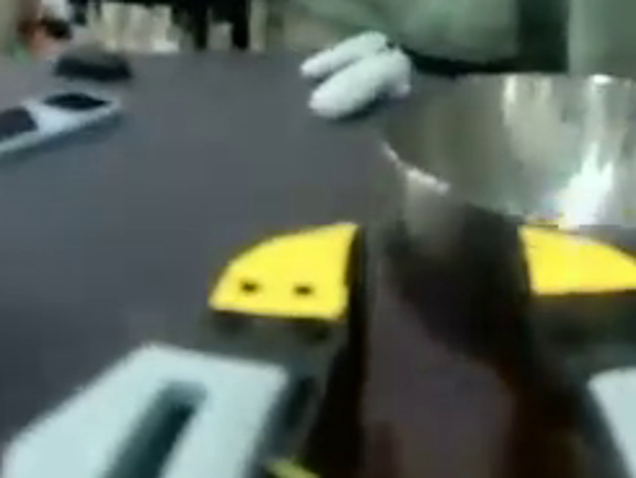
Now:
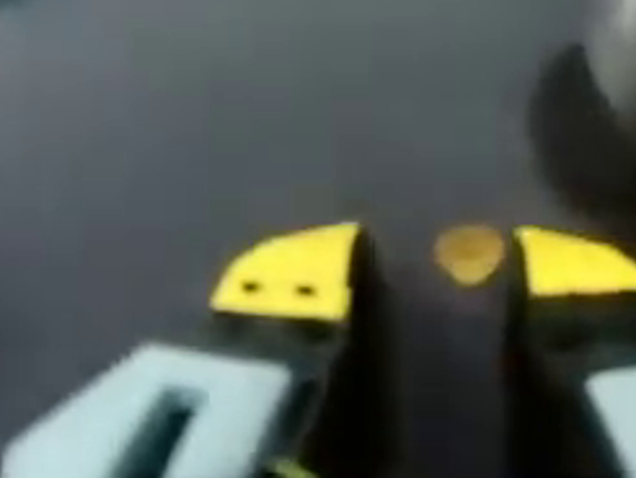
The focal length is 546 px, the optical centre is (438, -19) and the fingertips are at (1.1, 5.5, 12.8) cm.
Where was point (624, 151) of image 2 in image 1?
[458, 284]
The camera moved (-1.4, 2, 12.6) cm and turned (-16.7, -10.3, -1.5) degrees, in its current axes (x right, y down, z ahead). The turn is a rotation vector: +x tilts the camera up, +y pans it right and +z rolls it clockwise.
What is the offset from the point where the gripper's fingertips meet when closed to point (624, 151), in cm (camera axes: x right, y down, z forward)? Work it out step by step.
In image 1: (458, 284)
Lens distortion: too large to triangulate
Depth ~ 16.6 cm
Right of the camera ~ 6.1 cm
Down from the camera ~ 5.6 cm
From the fingertips = (right, down, depth) - fingertips = (6.1, 5.6, 16.6) - (1.1, 5.5, 12.8) = (5.0, 0.1, 3.8) cm
Would closing now pinch that exact spot? no
